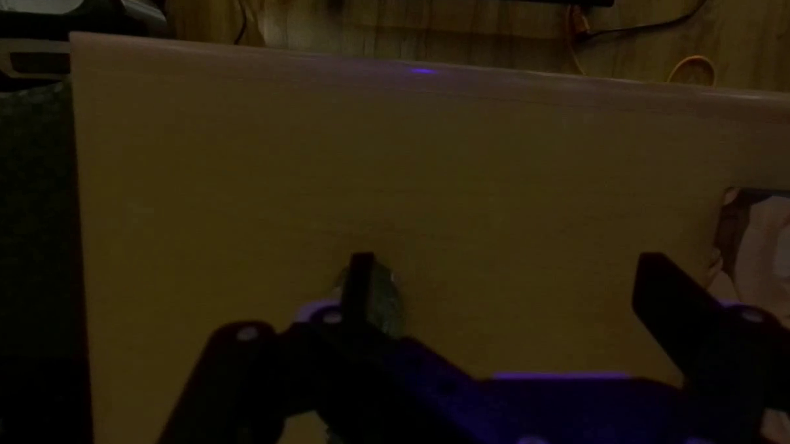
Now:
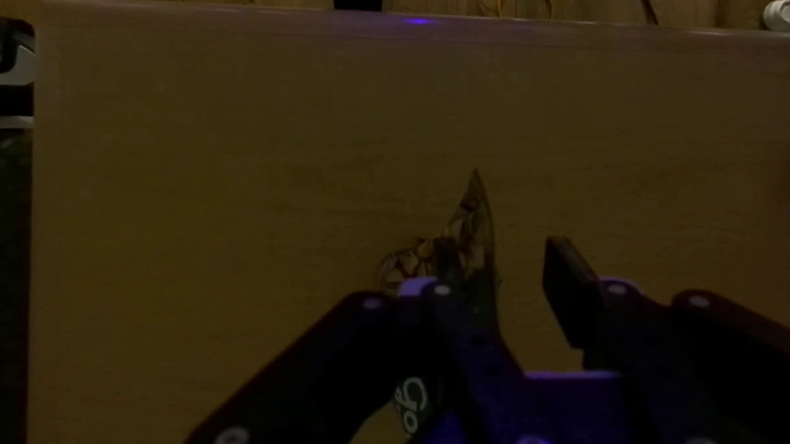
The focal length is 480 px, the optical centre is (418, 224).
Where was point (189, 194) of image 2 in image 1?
[196, 208]
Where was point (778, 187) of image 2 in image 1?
[694, 237]
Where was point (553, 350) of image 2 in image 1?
[474, 348]
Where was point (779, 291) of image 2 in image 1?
hidden
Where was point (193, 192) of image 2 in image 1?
[199, 206]
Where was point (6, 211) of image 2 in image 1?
[62, 150]
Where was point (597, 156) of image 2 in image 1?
[534, 200]
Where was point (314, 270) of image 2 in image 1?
[292, 273]
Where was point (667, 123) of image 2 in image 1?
[603, 175]
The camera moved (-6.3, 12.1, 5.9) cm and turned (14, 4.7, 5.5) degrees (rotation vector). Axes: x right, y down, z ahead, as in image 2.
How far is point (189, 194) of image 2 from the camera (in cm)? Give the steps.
Same point in image 1: (196, 208)
Lens distortion: small
With the camera's turn undone = (196, 208) rotated by (-14, -4.7, -5.5) degrees = (144, 354)
Shift in y = 354 - 194 = 160 px
Pixels from centre = 354 - 224 = 130 px
Depth = (focal length * move down - pixels from centre * move ahead) / shift = (480 * 12.1 - 130 * 5.9) / 160 = (5808 - 767) / 160 = 5041 / 160 = 31.5 cm
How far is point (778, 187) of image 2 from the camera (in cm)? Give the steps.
Same point in image 1: (694, 237)
Lens distortion: small
With the camera's turn undone = (694, 237) rotated by (-14, -4.7, -5.5) degrees = (657, 329)
Shift in y = 329 - 187 = 142 px
Pixels from centre = 329 - 224 = 105 px
Depth = (focal length * move down - pixels from centre * move ahead) / shift = (480 * 12.1 - 105 * 5.9) / 142 = (5808 - 619.5) / 142 = 5188.5 / 142 = 36.5 cm
